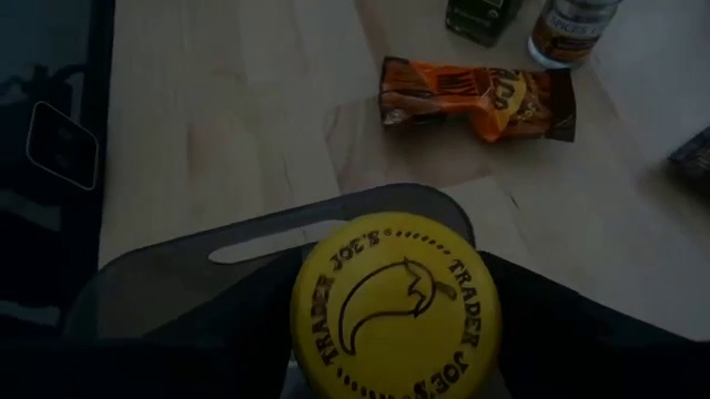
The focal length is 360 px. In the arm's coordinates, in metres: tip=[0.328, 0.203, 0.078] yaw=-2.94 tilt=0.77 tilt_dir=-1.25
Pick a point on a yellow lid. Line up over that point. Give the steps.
Yellow lid: at (395, 305)
Where the gripper would land: (392, 262)
Gap right in the picture ≈ 0.001 m
Gap up in the picture ≈ -0.015 m
Picture right, in the arm's axes = (cos(yaw), sin(yaw)) = (cos(-2.94), sin(-2.94)) = (-0.980, -0.200)
Picture up, in the arm's axes = (-sin(yaw), cos(yaw)) = (0.200, -0.980)
Move = gap right * picture right + gap up * picture up = 0.001 * (-0.980, -0.200) + (-0.015) * (0.200, -0.980) = (-0.004, 0.014) m
Goal = tip + move = (0.328, 0.203) + (-0.004, 0.014) = (0.324, 0.217) m
Distance to move = sqrt((-0.004)^2 + 0.014^2) = 0.015 m
Lined up before moving (within 0.02 m)? 0.015 < 0.02, so yes
